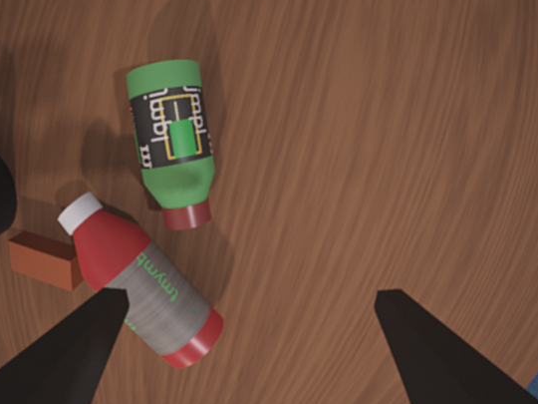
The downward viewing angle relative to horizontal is 75 degrees.
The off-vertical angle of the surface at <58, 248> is 0 degrees.
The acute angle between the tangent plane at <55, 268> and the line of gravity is 90 degrees.
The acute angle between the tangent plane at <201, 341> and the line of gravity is 50 degrees.
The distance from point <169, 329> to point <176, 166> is 4 inches.
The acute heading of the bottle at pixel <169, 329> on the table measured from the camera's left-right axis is 54 degrees.
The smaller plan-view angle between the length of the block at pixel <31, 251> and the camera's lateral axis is 13 degrees.
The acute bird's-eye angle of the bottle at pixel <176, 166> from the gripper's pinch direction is 82 degrees.
